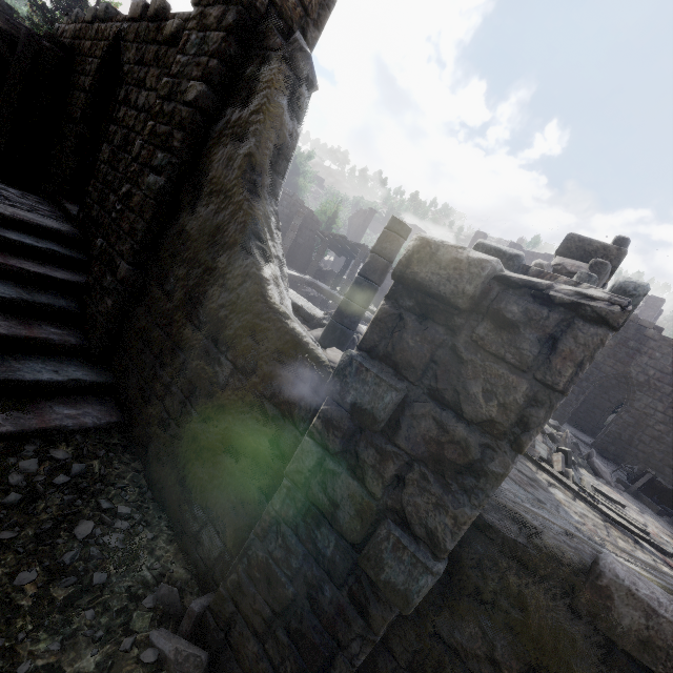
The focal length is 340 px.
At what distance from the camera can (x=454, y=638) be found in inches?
93.9

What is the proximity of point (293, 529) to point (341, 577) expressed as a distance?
0.53 metres

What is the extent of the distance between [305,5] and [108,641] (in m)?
8.15

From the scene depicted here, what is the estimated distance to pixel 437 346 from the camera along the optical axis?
7.66 feet

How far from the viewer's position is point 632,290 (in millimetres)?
2467

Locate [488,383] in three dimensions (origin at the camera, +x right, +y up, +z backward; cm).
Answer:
(96, -30, -213)

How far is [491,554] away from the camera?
2.28 m

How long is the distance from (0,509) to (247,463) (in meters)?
2.55

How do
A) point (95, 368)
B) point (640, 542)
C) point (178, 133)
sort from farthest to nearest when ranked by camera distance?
point (640, 542) > point (95, 368) > point (178, 133)

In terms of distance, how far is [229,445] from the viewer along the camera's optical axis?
12.4 ft

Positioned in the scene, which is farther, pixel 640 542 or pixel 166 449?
pixel 640 542

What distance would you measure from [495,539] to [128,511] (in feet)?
13.4

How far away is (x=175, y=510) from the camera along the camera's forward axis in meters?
4.19

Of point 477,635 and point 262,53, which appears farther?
point 262,53

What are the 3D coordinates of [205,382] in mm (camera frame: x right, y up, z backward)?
(-1634, -571, -4199)

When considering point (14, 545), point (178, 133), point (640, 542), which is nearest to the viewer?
point (14, 545)

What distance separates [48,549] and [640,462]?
22.4 m

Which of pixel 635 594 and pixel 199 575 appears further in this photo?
pixel 199 575

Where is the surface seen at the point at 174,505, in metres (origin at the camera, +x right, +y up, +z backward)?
(-2.03, -2.11, -4.21)

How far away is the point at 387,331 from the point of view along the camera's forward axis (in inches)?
101

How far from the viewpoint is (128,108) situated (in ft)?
22.6

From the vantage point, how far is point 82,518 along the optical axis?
3.79 metres

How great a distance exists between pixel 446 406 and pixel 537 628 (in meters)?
1.45
